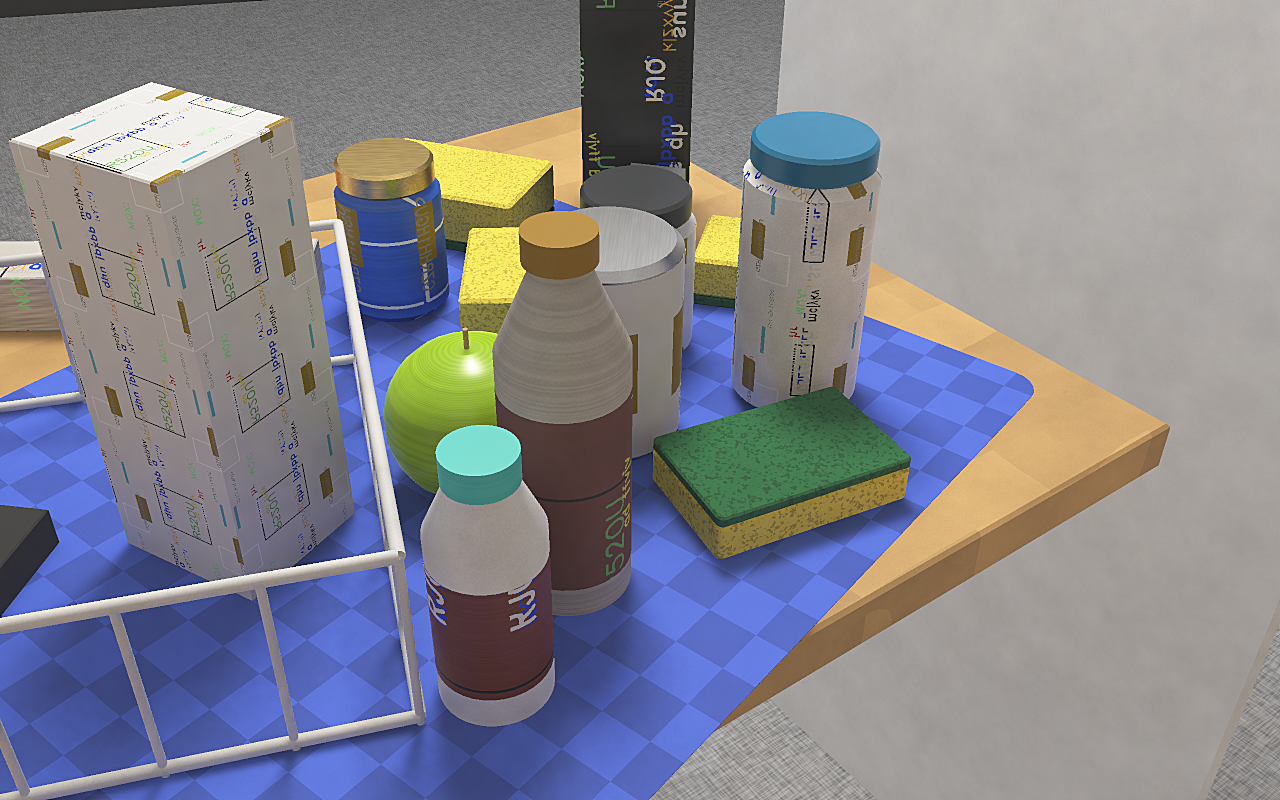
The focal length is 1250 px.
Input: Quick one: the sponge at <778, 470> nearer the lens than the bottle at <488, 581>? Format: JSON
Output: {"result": false}
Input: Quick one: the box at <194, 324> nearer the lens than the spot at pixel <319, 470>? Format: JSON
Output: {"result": true}
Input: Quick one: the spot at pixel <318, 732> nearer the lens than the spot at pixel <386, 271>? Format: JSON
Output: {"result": true}
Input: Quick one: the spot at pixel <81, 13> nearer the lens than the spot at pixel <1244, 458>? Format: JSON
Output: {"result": false}
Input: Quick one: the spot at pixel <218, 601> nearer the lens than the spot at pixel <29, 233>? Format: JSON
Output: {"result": true}
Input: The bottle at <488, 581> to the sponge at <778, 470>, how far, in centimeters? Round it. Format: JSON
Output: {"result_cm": 18}
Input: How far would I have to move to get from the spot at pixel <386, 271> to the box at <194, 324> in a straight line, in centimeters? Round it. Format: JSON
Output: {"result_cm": 25}
